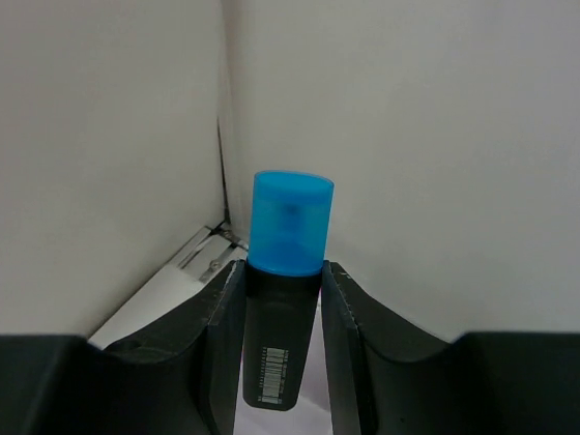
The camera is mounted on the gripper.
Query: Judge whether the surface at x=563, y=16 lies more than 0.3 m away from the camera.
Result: no
